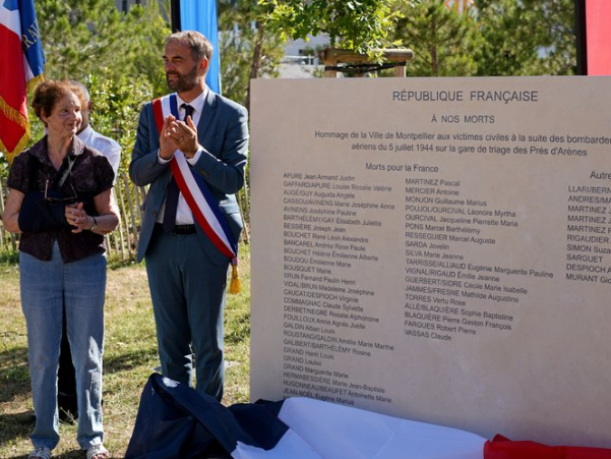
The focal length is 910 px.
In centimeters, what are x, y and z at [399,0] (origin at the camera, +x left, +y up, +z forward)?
(-85, 208, 824)

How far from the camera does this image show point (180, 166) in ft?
15.1

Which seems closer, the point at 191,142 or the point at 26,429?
the point at 191,142

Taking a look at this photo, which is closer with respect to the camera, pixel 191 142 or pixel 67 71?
pixel 191 142

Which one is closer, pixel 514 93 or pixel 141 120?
pixel 514 93

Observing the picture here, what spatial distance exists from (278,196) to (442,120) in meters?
0.88

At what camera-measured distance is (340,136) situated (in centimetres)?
404

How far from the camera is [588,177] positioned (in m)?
3.52

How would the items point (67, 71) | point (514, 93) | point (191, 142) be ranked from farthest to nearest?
point (67, 71)
point (191, 142)
point (514, 93)

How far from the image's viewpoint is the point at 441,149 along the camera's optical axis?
3.79 m

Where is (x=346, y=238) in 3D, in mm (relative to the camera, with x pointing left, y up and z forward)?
(-181, -41, 4049)

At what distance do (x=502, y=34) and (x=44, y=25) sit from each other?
8662 millimetres

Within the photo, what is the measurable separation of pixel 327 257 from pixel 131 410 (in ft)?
6.85

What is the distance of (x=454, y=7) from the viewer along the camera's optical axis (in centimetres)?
1756

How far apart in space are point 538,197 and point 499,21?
15.0 meters

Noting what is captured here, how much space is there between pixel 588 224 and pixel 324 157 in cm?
120

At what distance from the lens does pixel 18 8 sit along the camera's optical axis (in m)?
6.22

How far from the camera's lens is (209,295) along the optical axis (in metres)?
4.64

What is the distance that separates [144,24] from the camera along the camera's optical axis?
1986 centimetres

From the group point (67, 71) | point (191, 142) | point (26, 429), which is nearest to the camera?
point (191, 142)

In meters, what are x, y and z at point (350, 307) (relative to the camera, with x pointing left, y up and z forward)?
(-0.20, -0.35, 4.07)

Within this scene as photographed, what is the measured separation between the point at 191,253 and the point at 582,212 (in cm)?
198

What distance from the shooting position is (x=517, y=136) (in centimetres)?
363
